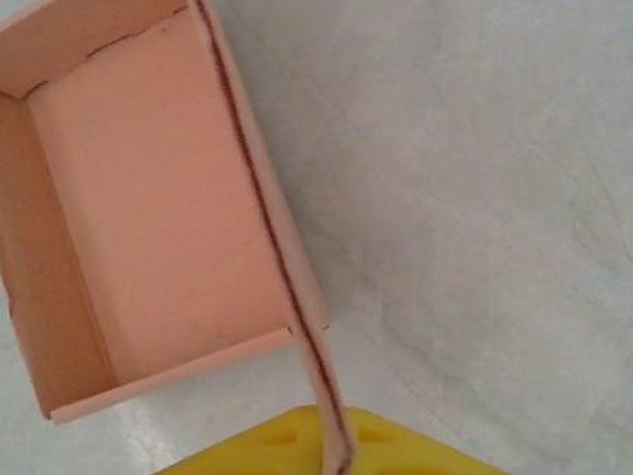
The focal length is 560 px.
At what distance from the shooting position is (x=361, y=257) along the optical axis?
0.758ft

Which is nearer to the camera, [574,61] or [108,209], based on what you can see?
[574,61]

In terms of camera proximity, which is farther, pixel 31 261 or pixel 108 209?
pixel 108 209

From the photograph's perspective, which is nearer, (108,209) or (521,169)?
(521,169)

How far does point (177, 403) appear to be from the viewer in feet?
0.794

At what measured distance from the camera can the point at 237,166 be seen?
0.234 meters

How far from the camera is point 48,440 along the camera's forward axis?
251mm

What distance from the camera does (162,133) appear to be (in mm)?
238

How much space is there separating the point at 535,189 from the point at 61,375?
20.1cm

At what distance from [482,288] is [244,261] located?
0.322 ft

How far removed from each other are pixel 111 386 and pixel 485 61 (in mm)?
207

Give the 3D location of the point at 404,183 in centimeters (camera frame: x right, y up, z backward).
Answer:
(3.6, 2.2, -22.9)

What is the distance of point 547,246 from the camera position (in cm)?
22.0

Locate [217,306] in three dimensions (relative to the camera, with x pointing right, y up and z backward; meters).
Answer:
(-0.042, -0.029, -0.236)

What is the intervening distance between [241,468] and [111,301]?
19.0 centimetres

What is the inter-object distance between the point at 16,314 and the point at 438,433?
0.171 meters

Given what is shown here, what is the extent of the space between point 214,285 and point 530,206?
13.4 cm

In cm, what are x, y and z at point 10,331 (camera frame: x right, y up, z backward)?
(-14.0, -4.3, -25.4)

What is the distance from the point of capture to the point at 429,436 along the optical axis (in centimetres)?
22.6

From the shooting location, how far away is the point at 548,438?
0.719 ft

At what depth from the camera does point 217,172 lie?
0.772ft
